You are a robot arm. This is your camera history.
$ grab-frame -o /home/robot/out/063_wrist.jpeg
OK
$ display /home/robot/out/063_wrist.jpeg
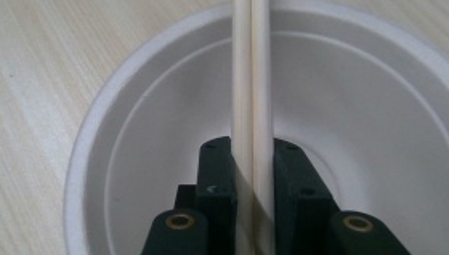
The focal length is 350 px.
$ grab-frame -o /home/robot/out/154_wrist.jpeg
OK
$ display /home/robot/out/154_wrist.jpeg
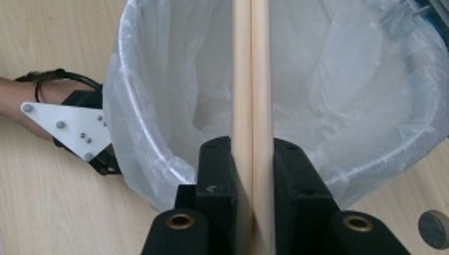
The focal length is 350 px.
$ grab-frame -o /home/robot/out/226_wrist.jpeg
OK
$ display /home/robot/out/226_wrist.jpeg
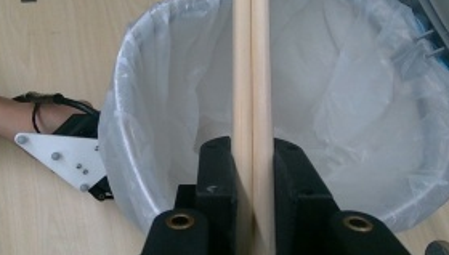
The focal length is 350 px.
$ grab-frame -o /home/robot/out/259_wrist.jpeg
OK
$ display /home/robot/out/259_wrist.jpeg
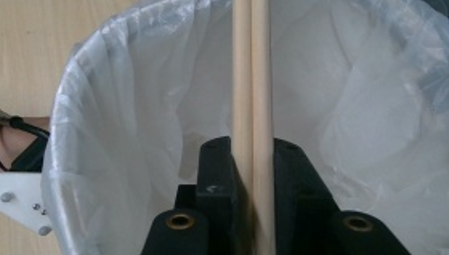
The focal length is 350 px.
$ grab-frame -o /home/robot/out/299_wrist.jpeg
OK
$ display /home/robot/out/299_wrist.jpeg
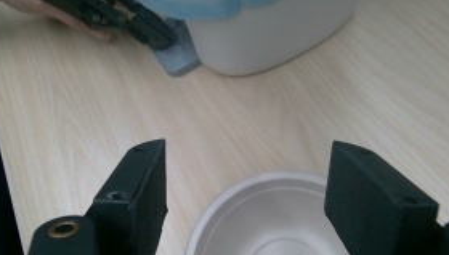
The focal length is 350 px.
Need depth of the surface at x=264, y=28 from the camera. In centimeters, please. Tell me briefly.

I'd say 27.8 cm.

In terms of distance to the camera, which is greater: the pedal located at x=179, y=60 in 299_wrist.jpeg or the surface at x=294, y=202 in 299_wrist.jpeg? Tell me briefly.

That would be the pedal located at x=179, y=60 in 299_wrist.jpeg.

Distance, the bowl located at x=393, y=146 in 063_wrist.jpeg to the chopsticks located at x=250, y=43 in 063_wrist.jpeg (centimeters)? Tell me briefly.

Roughly 6.9 cm in a straight line.

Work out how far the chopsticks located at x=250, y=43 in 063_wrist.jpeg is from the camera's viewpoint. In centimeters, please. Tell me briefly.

Close to 10.3 cm.

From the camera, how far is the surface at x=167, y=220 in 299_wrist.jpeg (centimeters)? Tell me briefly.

About 27.6 cm from the camera.

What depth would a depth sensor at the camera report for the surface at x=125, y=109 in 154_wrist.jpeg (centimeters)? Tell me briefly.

I'd say 20.9 cm.

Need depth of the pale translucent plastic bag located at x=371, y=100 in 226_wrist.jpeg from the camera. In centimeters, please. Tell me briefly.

27.1 cm or so.

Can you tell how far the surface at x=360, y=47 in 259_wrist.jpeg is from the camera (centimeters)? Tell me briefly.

22.5 cm.

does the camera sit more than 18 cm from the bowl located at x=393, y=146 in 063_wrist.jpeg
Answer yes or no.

no

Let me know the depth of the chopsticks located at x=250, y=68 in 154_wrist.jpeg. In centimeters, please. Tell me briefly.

10.8 cm, roughly.

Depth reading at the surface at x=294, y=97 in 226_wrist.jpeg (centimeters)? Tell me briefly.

The camera is 38.0 cm from the surface at x=294, y=97 in 226_wrist.jpeg.

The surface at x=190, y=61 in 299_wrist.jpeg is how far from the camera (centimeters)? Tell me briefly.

The depth is 33.8 cm.

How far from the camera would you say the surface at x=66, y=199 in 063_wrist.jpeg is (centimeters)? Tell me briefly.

Estimated at 10.2 cm.

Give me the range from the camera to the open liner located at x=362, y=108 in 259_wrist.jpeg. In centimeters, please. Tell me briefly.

That's 23.2 cm.

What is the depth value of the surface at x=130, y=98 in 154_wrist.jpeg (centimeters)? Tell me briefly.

Close to 20.6 cm.

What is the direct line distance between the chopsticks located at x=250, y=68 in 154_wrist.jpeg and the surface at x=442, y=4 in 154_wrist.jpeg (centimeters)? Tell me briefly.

approx 19.2 cm

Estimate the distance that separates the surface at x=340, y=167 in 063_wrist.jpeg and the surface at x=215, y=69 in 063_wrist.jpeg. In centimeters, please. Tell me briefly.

Roughly 6.6 cm in a straight line.

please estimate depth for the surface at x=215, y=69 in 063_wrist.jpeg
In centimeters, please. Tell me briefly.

Somewhere near 13.2 cm.

